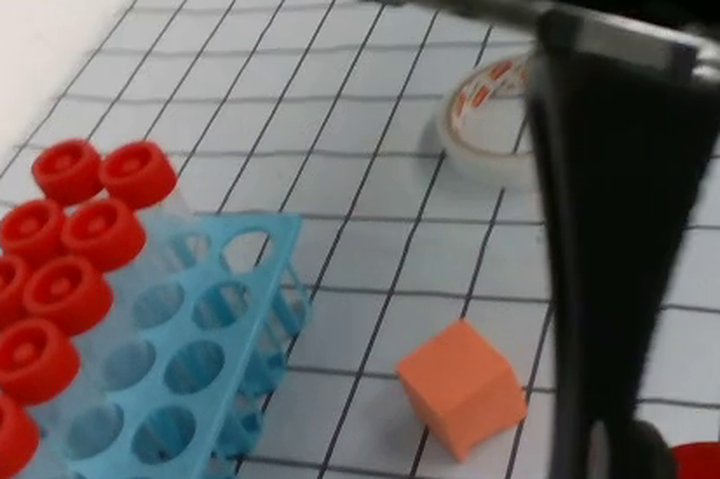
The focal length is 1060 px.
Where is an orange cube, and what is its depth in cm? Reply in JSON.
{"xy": [462, 391], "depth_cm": 41.0}
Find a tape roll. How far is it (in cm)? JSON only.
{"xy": [478, 157], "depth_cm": 53.8}
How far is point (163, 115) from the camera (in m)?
0.664
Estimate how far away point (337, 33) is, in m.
0.683
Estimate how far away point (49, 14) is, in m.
0.717
